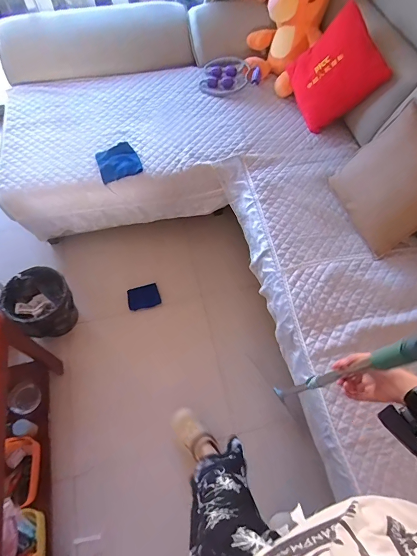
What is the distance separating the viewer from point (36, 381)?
4.204 ft

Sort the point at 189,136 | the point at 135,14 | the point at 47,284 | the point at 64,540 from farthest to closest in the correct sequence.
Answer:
the point at 135,14, the point at 189,136, the point at 47,284, the point at 64,540

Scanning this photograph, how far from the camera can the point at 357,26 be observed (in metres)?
1.440

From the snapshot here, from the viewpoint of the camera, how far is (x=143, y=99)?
173.8cm

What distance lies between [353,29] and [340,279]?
3.409ft

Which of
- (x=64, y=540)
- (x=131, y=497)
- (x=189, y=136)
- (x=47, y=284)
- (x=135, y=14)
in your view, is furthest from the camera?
(x=135, y=14)

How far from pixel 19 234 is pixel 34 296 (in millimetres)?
891

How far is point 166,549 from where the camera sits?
120.3 centimetres

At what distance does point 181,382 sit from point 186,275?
0.470m

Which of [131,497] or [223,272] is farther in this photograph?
[223,272]

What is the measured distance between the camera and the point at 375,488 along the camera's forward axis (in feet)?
2.865

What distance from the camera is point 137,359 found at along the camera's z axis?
151.1 cm

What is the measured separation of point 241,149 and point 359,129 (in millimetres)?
526

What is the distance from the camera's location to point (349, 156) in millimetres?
1512

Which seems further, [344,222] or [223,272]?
[223,272]

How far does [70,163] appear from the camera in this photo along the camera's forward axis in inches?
59.05

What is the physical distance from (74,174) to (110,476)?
3.874 feet

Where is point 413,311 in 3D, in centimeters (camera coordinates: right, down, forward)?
(66.3, 10.8, 111.7)

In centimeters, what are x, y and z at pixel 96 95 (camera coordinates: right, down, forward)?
(-53.7, -87.2, 175.5)

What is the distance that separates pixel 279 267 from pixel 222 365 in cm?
49.2

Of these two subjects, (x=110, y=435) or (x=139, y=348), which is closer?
(x=110, y=435)

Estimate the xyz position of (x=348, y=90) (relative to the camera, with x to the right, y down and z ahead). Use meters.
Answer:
(0.582, -0.777, 1.478)

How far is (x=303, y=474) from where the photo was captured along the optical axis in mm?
1221
